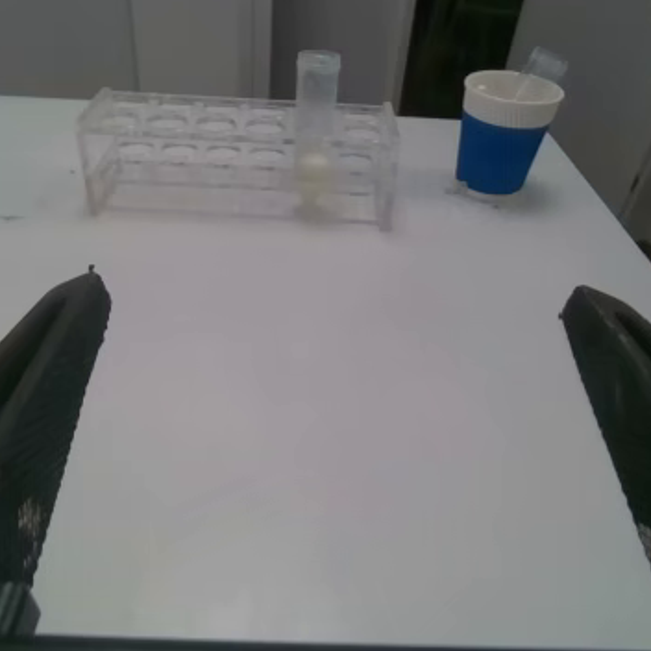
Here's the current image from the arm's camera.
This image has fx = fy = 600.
the blue paper cup longest dimension: 101 millimetres
depth at the blue paper cup: 500 millimetres
the blue paper cup grip opening: 64 millimetres
